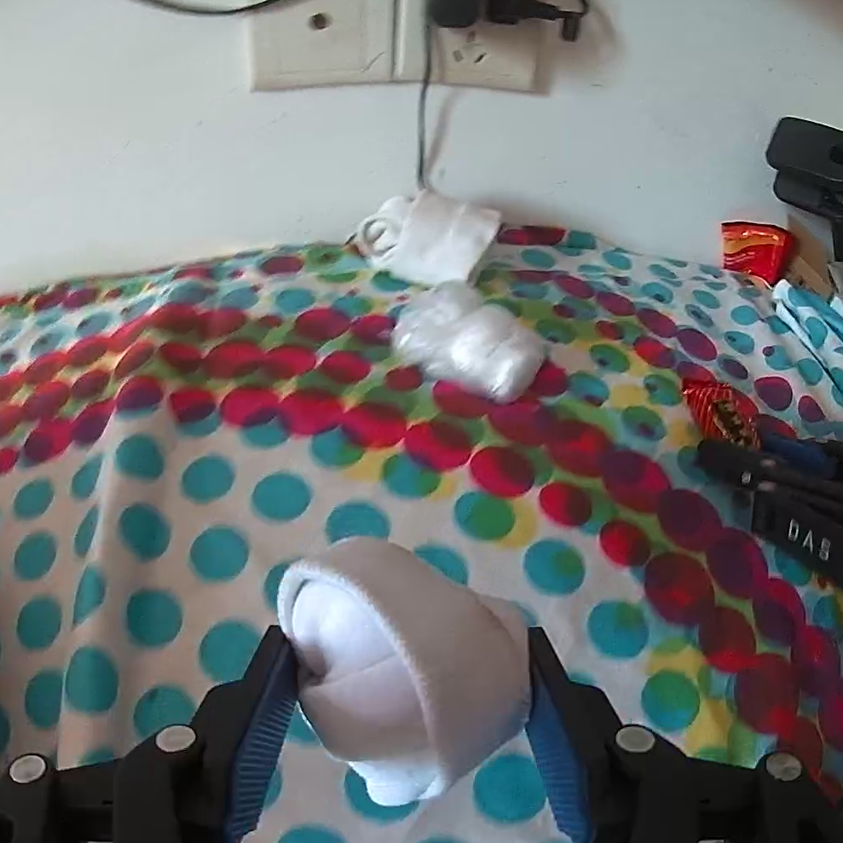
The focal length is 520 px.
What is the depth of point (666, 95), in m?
0.244
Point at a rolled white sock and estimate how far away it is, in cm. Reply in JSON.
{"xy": [404, 676], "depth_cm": 8.3}
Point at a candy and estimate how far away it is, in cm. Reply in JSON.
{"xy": [720, 412], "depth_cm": 22.3}
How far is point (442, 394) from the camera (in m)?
0.245
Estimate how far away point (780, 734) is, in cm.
15.0
